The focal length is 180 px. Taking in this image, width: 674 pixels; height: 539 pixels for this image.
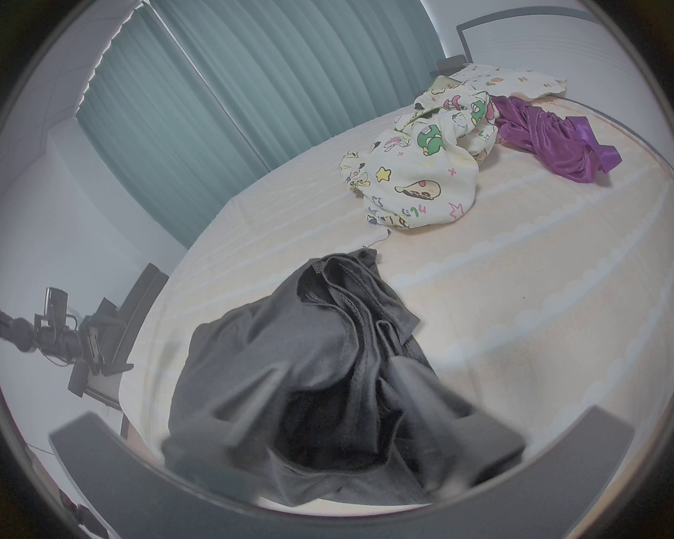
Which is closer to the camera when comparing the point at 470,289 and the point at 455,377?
the point at 455,377

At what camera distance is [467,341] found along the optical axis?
10.9 centimetres

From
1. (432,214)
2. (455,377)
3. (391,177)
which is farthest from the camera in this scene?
(391,177)

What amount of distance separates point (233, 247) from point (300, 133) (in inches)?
50.28

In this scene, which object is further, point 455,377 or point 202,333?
point 202,333

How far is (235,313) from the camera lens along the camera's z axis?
0.207m

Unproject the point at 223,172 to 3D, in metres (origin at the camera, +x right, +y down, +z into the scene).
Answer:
(-1.040, -0.895, 1.384)

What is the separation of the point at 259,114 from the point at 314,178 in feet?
3.962

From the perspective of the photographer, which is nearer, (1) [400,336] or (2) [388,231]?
(1) [400,336]

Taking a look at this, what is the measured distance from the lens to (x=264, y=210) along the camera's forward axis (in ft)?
1.712

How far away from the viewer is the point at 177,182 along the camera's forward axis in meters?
1.355

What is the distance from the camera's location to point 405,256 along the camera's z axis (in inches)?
7.18

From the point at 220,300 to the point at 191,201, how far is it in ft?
6.463

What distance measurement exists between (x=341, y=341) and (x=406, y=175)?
0.196 m

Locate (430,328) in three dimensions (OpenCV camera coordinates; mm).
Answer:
(73, 45, 128)

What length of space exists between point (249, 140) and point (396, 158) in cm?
157.6

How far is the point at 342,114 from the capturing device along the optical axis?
44.10 inches

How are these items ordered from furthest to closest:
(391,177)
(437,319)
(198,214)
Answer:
(198,214) → (391,177) → (437,319)

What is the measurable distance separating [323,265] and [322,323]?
0.169 ft

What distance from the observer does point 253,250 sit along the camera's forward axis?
0.368 meters

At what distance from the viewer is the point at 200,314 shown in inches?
12.40

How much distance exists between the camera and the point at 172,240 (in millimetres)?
1829

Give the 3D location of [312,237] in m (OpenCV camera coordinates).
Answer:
(-0.039, -0.053, 0.290)
